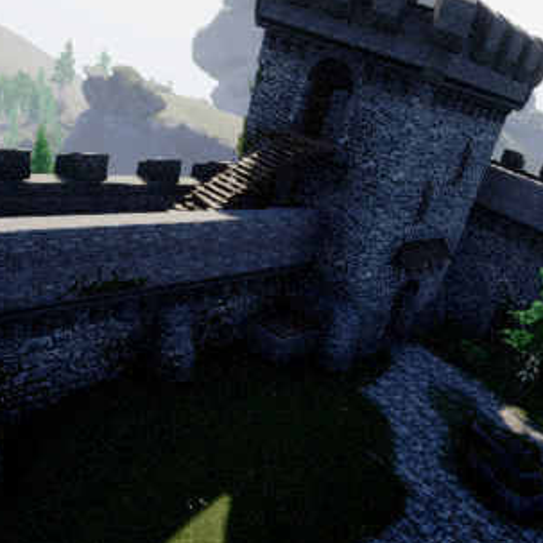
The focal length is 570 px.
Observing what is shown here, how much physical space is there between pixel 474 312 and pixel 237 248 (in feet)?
68.7

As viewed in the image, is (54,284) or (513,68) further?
(513,68)

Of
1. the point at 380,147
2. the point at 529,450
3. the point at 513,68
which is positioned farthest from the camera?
the point at 513,68

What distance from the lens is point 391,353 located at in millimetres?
31496

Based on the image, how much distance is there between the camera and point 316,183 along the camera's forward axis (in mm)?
29061

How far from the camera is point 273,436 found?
72.6 ft

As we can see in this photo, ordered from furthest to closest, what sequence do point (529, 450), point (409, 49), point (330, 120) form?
point (330, 120), point (409, 49), point (529, 450)

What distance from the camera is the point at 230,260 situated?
24998mm

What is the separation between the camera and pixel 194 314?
83.9 feet

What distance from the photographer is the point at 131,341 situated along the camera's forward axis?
23.6 meters

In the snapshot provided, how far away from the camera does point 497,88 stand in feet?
92.2

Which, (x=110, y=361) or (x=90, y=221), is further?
(x=110, y=361)

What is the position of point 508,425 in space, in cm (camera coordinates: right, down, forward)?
(1180, 764, 2658)

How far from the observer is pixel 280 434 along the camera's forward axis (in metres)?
22.3

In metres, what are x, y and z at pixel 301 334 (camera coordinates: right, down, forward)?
(1.61, 3.14, 28.07)

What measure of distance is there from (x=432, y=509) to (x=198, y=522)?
844cm

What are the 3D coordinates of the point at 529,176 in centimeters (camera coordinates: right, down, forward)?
(1789, -652, 3850)

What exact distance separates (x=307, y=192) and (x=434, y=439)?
1365 cm

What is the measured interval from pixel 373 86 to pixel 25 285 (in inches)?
655

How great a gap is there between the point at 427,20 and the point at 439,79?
7.39ft

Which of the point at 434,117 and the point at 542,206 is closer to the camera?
the point at 434,117

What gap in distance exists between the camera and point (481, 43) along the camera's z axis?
80.3 ft

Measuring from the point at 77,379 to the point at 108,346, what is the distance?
1.60m
